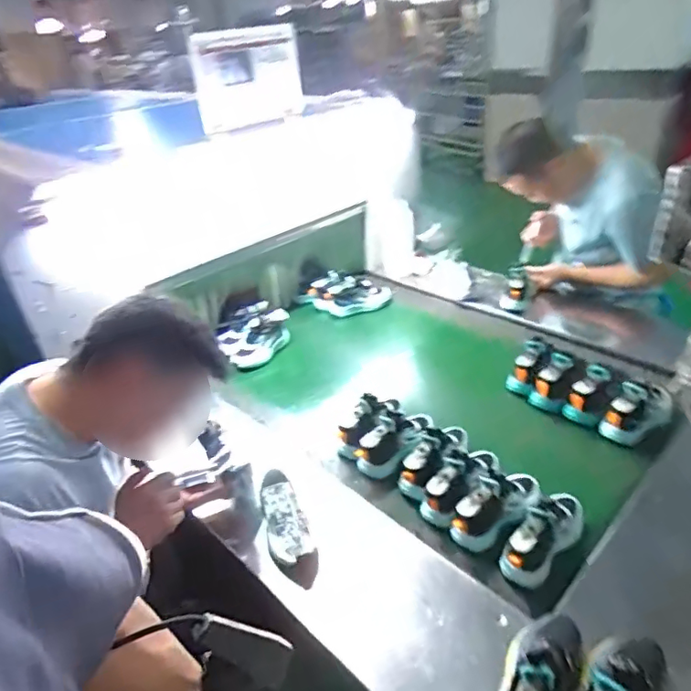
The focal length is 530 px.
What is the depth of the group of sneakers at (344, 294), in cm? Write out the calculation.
Edges: (305, 288), (389, 303)
Physical size across the line of sight ≈ 28.1 cm
Size in pixels = √((389 - 305)² + (303 - 288)²) = 85 px
Distance from the camera = focal length × physical size / size in pixels = 530 × 28.1 / 85 = 175.2 cm
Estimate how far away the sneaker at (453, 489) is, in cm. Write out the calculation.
Edges: (485, 450), (424, 520)
Physical size across the line of sight ≈ 17.9 cm
Size in pixels = √((485 - 424)² + (520 - 450)²) = 93 px
Distance from the camera = focal length × physical size / size in pixels = 530 × 17.9 / 93 = 102.0 cm
